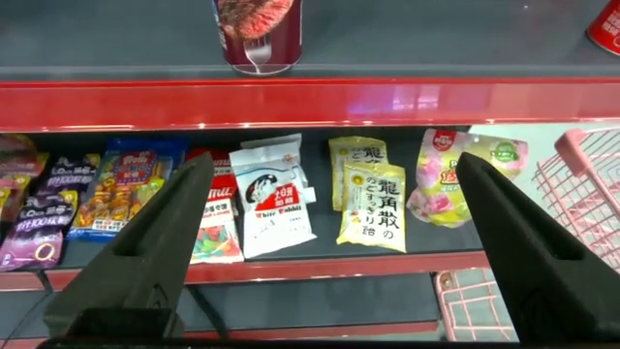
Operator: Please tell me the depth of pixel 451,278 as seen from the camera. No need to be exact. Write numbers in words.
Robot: Ninety-nine centimetres
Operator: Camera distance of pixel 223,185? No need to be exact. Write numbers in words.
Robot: Sixty-four centimetres
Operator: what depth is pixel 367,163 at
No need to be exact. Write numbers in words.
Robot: Seventy-one centimetres
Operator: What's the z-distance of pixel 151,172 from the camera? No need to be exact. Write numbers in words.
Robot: Sixty-seven centimetres
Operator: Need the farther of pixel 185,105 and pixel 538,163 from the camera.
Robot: Pixel 538,163
